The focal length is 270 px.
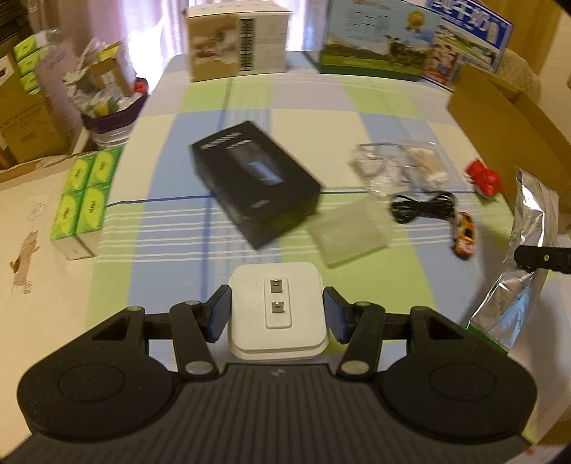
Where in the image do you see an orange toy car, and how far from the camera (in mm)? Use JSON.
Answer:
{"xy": [464, 236], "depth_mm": 256}

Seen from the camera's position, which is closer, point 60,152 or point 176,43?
point 60,152

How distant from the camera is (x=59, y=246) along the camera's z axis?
448 mm

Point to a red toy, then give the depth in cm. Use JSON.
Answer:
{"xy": [484, 177], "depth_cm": 30.3}

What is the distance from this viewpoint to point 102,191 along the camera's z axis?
0.497 metres

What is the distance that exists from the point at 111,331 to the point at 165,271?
164 mm

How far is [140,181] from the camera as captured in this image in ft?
0.950

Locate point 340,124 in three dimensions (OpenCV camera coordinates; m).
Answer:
(0.096, -0.155, 0.376)

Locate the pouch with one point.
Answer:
(516, 294)

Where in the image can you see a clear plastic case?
(352,232)

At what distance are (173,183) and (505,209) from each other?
1.608ft

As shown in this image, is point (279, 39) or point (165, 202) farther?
point (279, 39)

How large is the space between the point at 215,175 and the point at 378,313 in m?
0.198

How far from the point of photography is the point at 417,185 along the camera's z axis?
0.312 m

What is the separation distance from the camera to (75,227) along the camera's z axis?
44.5 cm

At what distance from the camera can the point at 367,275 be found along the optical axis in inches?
9.60

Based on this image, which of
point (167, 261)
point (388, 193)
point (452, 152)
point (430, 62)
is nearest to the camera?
point (167, 261)

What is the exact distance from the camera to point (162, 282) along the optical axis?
0.738 ft

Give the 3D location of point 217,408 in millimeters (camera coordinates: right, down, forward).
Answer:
(-13, 39, 46)

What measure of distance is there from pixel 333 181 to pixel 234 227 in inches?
5.16

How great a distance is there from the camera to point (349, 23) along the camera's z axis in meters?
0.381

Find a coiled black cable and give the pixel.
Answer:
[423, 207]

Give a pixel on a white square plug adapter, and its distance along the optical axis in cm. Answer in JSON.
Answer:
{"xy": [278, 296], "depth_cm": 14.9}
